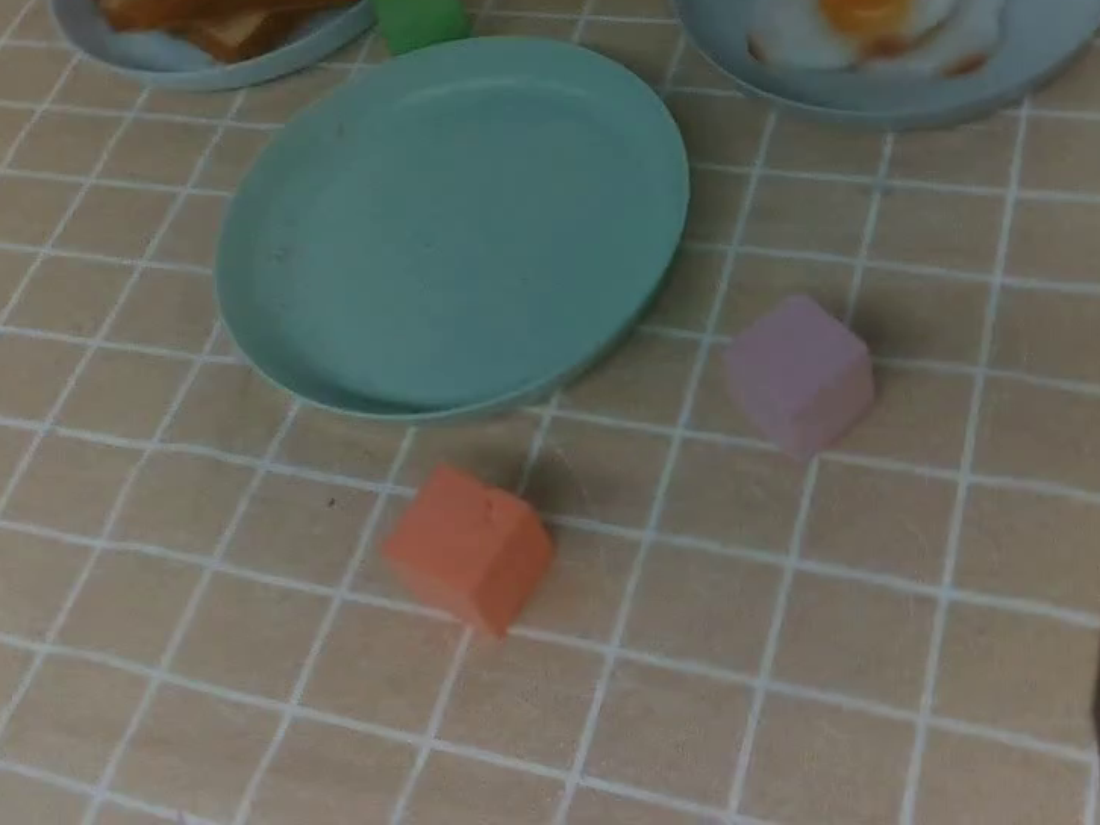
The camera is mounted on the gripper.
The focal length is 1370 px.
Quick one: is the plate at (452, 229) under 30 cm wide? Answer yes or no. yes
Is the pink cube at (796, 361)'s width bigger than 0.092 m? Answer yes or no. no
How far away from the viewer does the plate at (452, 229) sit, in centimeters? It's about 53.9 cm away.
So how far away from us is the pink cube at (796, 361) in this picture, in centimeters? It's roughly 43.7 cm from the lens.
